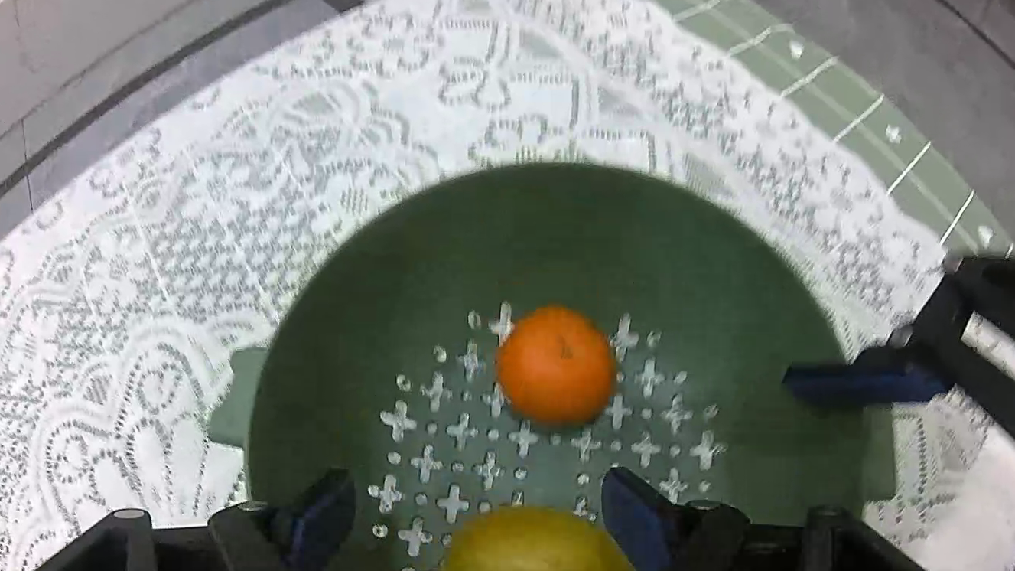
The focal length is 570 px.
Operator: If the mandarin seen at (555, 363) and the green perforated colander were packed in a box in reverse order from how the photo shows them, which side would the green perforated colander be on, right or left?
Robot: right
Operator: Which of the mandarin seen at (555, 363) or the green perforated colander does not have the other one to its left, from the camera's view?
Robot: the green perforated colander
